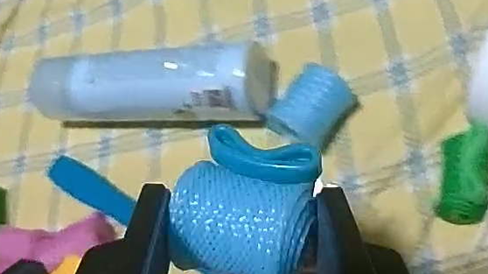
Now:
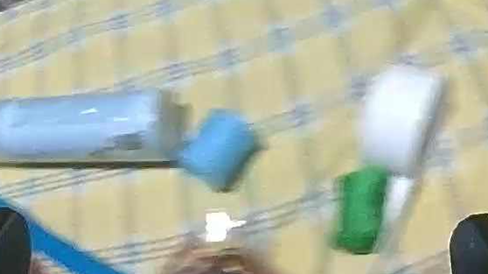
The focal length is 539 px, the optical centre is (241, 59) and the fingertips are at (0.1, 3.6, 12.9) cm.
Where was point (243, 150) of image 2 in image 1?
[340, 108]
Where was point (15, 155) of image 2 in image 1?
[89, 113]
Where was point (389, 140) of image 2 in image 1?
out of view
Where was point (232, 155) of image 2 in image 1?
[328, 113]
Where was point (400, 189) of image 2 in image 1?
out of view
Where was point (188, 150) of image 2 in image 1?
[280, 108]
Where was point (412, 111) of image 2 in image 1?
out of view
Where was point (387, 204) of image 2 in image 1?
out of view
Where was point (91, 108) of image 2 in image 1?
[173, 64]
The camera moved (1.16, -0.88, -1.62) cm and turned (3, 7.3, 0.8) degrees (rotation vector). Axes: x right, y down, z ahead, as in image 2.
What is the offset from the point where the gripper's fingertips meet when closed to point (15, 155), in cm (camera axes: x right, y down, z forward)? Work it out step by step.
Same point in image 1: (89, 113)
Lens distortion: too large to triangulate
Depth: about 25.7 cm
Right of the camera: about -11.6 cm
Down from the camera: about 4.9 cm
Offset = (right, down, depth) - fingertips = (-11.6, 4.9, 25.7) - (0.1, 3.6, 12.9) = (-11.7, 1.3, 12.8) cm
If I closed now, would that point be between the fingertips? no
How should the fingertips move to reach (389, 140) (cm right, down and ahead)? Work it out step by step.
Same point in image 1: out of view, so can't triangulate
Depth: about 18.7 cm
Right of the camera: about 5.3 cm
Down from the camera: about 2.9 cm
Offset = (right, down, depth) - fingertips = (5.3, 2.9, 18.7) - (0.1, 3.6, 12.9) = (5.2, -0.7, 5.8) cm
If I closed now, would that point be between the fingertips? no
